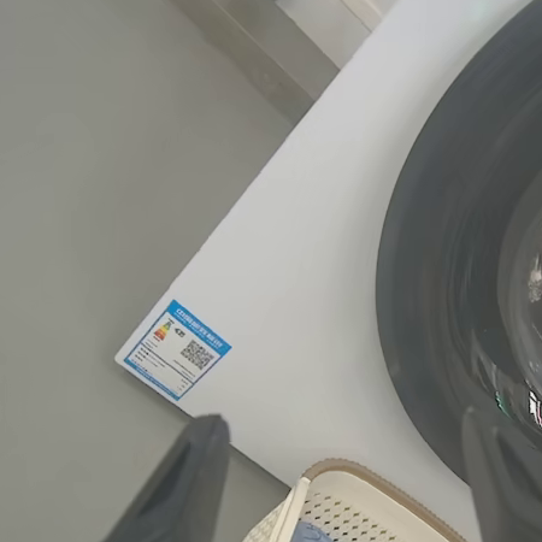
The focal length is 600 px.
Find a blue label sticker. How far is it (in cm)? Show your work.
Pixel: (177, 349)
Endpoints: (148, 330), (203, 375)
Size in pixels = √((203 − 148)² + (375 − 330)²) = 71 px
True size ≈ 6.2 cm
Depth = focal length × true size / size in pixels = 600 × 6.2 / 71 = 52.4 cm
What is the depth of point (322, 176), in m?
0.411
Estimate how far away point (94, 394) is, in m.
0.541
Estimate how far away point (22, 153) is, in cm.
63.6
